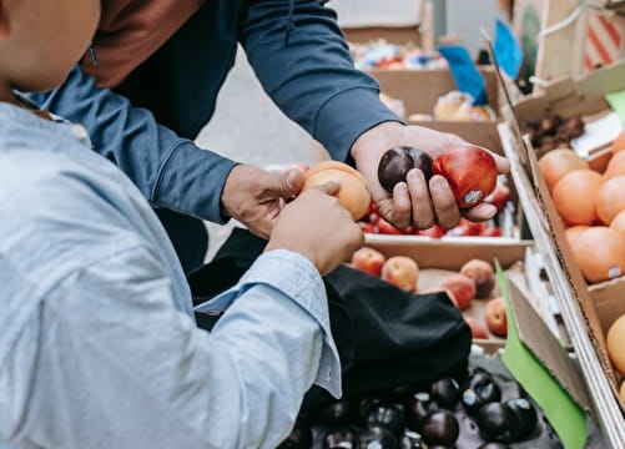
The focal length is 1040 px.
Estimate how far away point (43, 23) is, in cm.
78.2
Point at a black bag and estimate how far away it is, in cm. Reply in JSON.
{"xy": [361, 323], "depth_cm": 133.3}
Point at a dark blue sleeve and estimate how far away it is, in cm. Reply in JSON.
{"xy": [144, 149], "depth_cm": 113.0}
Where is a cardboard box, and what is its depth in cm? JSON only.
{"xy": [452, 262], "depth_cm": 171.0}
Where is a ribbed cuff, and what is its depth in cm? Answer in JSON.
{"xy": [349, 119], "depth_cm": 114.7}
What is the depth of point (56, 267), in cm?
73.7
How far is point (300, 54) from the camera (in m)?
1.206
